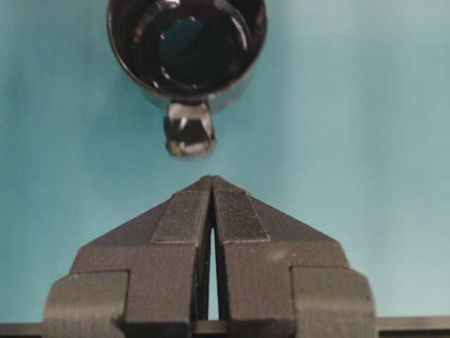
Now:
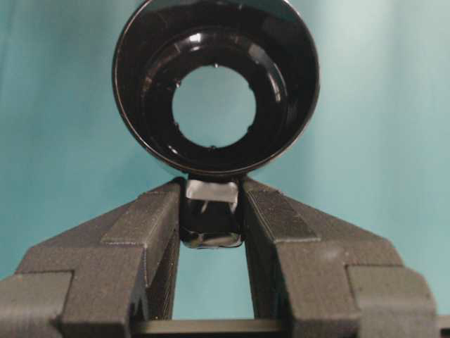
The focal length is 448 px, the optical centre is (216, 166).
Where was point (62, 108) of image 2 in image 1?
out of view
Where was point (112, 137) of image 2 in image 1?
out of view
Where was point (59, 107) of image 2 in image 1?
out of view
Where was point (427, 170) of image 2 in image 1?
out of view
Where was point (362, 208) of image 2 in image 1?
[334, 35]
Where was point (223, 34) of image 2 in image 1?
out of view
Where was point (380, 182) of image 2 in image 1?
[351, 10]
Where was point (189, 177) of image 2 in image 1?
moved
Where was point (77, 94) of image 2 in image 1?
out of view
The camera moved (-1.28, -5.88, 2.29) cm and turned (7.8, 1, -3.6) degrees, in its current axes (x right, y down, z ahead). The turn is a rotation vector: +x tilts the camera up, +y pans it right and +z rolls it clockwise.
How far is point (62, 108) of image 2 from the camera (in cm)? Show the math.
In image 1: out of view, so can't triangulate
Depth by eye ~ 25.0 cm
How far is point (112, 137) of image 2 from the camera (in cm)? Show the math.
In image 1: out of view, so can't triangulate
Depth by eye ~ 24.8 cm
